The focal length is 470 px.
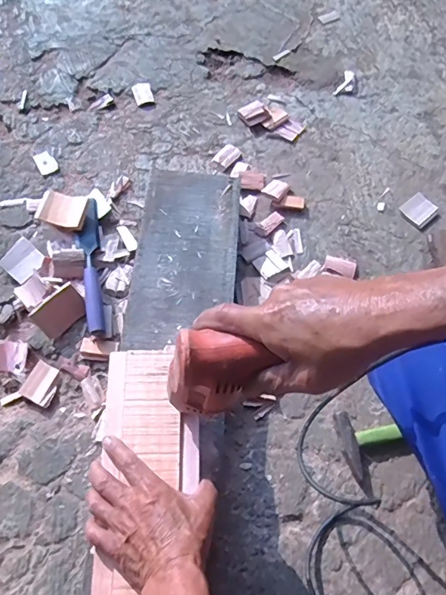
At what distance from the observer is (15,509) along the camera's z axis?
2.017 feet

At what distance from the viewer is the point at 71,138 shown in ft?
2.797

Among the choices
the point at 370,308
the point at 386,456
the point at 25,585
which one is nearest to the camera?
the point at 370,308

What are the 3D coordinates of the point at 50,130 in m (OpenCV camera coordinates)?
(-0.316, -0.306, 0.860)

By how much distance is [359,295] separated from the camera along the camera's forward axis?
0.333 metres

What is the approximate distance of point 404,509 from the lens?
0.635 metres

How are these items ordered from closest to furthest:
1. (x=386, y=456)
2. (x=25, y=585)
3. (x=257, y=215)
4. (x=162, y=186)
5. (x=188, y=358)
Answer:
(x=188, y=358) → (x=25, y=585) → (x=386, y=456) → (x=162, y=186) → (x=257, y=215)

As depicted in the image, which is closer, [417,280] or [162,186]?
[417,280]

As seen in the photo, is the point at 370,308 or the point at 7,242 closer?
the point at 370,308

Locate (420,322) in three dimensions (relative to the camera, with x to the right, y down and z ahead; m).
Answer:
(0.129, 0.017, 0.307)

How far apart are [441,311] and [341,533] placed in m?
0.436

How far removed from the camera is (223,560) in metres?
0.601

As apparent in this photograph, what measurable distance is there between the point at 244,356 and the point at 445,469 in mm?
270

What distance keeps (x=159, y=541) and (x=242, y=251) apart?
0.457m

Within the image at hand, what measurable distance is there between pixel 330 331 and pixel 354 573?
0.436 meters

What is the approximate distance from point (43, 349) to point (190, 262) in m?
0.254

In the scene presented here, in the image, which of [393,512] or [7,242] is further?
[7,242]

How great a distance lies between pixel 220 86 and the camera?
915 mm

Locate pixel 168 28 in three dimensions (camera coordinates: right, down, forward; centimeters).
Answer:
(-11.2, -55.0, 96.2)

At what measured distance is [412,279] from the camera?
13.03 inches

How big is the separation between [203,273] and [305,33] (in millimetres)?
619

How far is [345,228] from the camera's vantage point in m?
0.803

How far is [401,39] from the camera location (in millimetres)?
981
